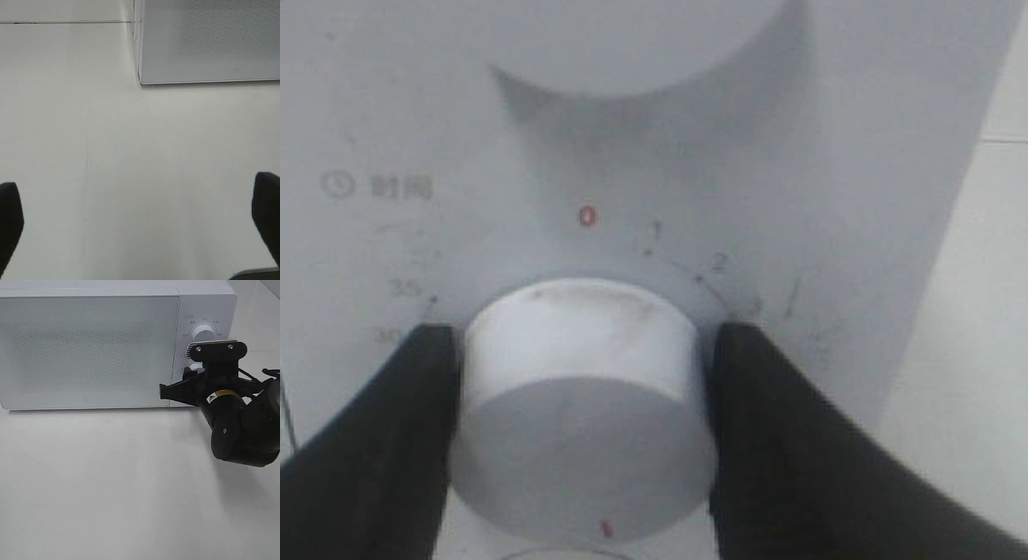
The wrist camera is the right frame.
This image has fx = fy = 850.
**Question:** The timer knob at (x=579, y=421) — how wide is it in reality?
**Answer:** The true width of the timer knob at (x=579, y=421) is 3.2 centimetres.

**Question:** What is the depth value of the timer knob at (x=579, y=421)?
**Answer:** The timer knob at (x=579, y=421) appears at a camera distance of 10.9 centimetres.

